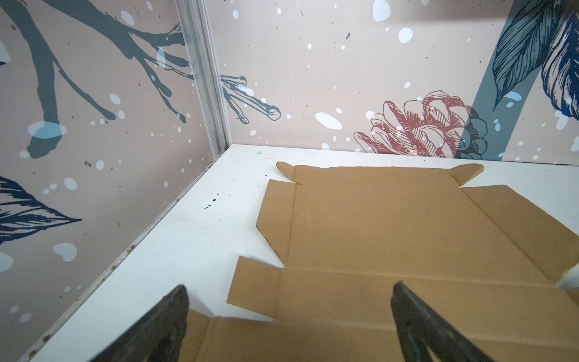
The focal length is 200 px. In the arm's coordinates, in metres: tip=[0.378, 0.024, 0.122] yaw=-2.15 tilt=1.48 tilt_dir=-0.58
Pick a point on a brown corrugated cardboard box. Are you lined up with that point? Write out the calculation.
Brown corrugated cardboard box: at (360, 229)
Where the gripper would land if lowered vertically: below the picture
Error right in the picture ≈ 0.097 m
Error up in the picture ≈ 0.144 m
Picture right, in the arm's axes = (cos(yaw), sin(yaw)) = (cos(-2.15), sin(-2.15)) = (-0.547, -0.837)
Picture up, in the arm's axes = (-sin(yaw), cos(yaw)) = (0.837, -0.547)
Move = error right · picture right + error up · picture up = 0.097 · (-0.547, -0.837) + 0.144 · (0.837, -0.547) = (0.067, -0.160) m
Target = tip + move = (0.378, 0.024) + (0.067, -0.160) = (0.445, -0.136) m
Length of the move = √(0.067² + (-0.160)²) = 0.173 m
Lined up (within 0.02 m)? 0.173 ≥ 0.02, so no
